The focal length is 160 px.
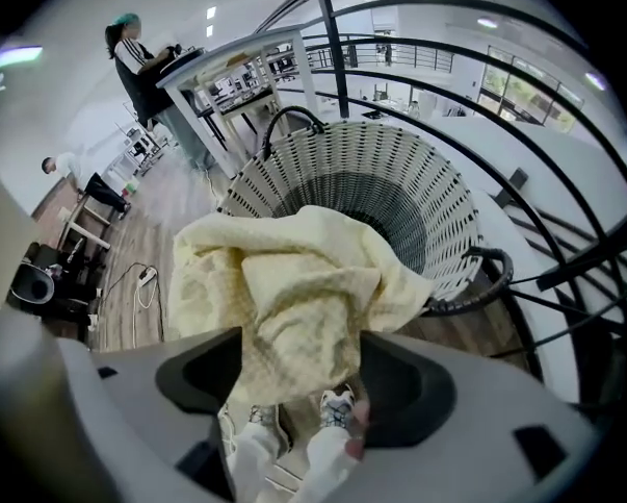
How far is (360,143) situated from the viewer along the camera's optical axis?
1.024 ft

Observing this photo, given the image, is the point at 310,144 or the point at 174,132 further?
the point at 174,132

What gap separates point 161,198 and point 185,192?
0.510m

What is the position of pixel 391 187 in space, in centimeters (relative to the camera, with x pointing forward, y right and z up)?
(36.7, 19.9, 16.0)

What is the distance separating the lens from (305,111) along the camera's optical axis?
9.41 inches

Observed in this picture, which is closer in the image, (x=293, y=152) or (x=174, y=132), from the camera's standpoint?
(x=293, y=152)

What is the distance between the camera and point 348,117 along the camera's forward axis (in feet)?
2.957

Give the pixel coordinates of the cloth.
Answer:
(286,294)

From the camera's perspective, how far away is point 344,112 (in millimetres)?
882

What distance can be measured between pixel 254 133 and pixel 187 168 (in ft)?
2.878

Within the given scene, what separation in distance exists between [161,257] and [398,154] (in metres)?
1.358

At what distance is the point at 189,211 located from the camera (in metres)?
0.953

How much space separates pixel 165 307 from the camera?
639mm

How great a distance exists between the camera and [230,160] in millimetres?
1152

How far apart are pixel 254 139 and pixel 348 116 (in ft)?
3.001

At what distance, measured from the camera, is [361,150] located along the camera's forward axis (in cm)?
32.6

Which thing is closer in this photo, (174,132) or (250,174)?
(250,174)

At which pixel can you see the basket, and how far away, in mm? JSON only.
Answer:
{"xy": [391, 167], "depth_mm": 334}

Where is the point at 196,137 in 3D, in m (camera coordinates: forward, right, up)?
(0.944, -0.958, 0.972)
